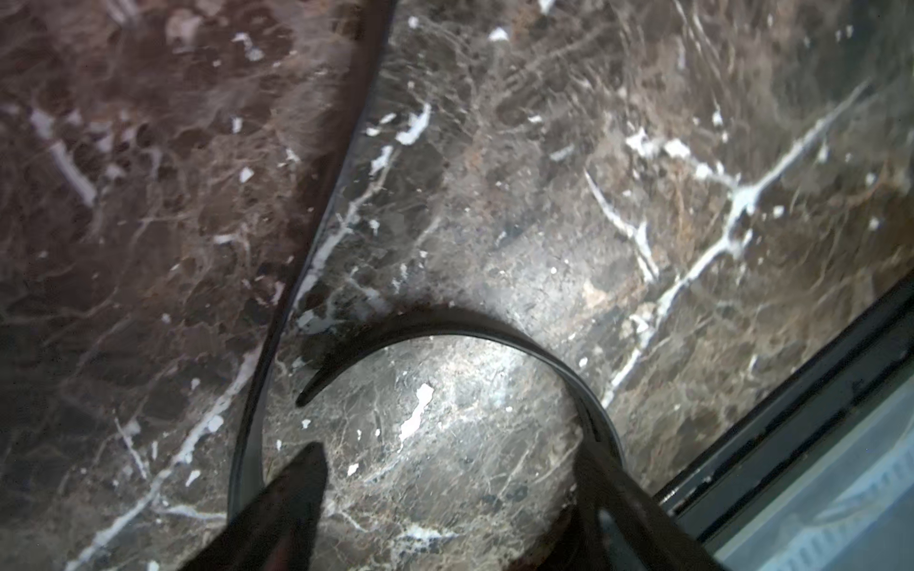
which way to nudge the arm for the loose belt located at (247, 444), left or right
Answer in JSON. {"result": "left"}
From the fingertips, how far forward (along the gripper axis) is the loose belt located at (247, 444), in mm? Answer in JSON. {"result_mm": 42}
